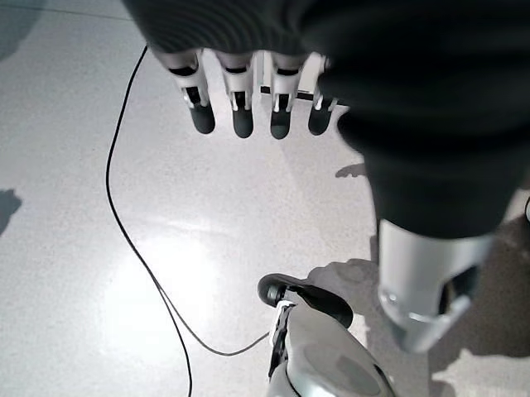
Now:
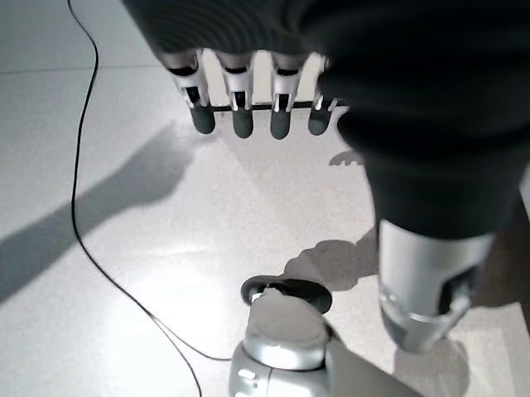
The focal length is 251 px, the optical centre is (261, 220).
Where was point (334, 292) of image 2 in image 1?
[356, 310]
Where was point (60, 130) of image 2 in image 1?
[112, 80]
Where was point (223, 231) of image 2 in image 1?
[251, 219]
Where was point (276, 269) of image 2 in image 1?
[299, 271]
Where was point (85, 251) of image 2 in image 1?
[112, 208]
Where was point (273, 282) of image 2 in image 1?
[295, 285]
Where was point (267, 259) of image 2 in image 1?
[292, 259]
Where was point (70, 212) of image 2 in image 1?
[105, 166]
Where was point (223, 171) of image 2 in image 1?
[265, 157]
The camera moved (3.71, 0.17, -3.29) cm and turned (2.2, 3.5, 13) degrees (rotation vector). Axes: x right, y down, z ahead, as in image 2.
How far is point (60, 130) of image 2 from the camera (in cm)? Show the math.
In image 1: (112, 80)
Lens distortion: small
Without the rotation = (112, 80) rotated by (-2.2, -3.5, -13) degrees = (66, 126)
Shift in x = 66 − 60 = 6 px, too small to triangulate
Depth by eye ≈ 67.6 cm
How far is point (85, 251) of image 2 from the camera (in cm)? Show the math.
In image 1: (112, 208)
Lens distortion: small
Without the rotation = (112, 208) rotated by (-2.2, -3.5, -13) degrees = (93, 254)
Shift in x = 93 − 85 = 8 px, too small to triangulate
Depth by eye ≈ 58.8 cm
